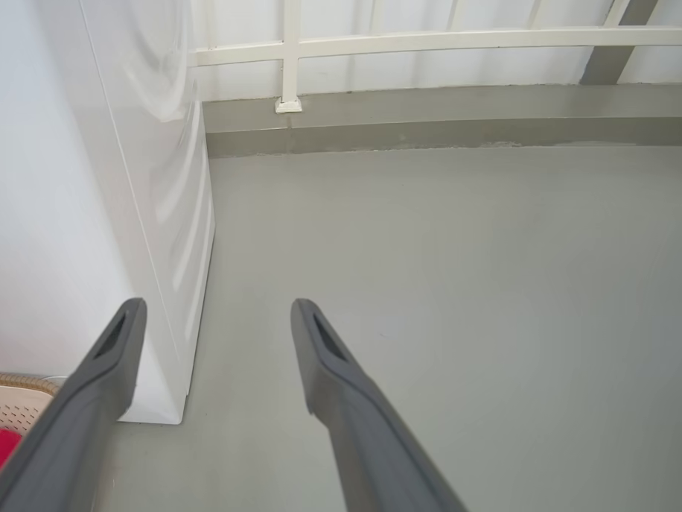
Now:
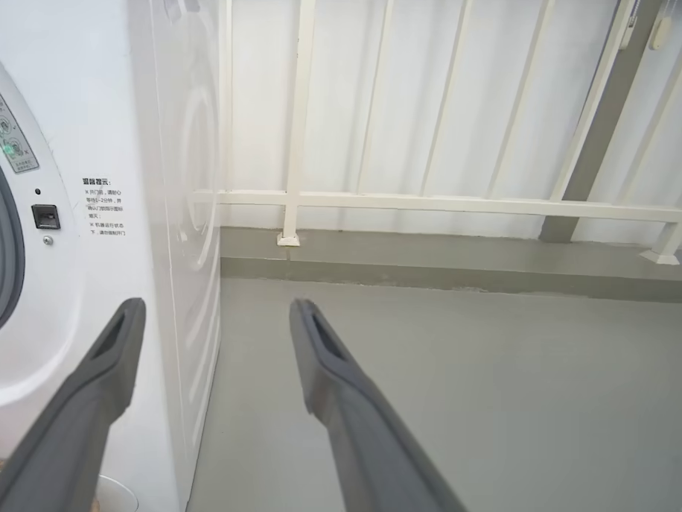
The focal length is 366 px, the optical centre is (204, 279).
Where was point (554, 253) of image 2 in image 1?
[598, 96]
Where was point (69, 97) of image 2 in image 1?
out of view
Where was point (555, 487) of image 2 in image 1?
[599, 351]
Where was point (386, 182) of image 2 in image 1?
[404, 18]
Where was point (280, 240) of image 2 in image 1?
[279, 106]
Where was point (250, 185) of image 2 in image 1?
[238, 40]
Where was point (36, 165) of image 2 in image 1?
out of view
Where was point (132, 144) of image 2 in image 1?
out of view
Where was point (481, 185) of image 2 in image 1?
[521, 13]
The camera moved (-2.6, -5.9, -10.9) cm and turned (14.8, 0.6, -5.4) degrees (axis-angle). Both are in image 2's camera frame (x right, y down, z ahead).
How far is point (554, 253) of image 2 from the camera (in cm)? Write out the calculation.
In image 1: (598, 96)
Lens distortion: too large to triangulate
Depth ≈ 116.4 cm
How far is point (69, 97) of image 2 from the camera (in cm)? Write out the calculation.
In image 1: out of view, so can't triangulate
Depth ≈ 25.8 cm
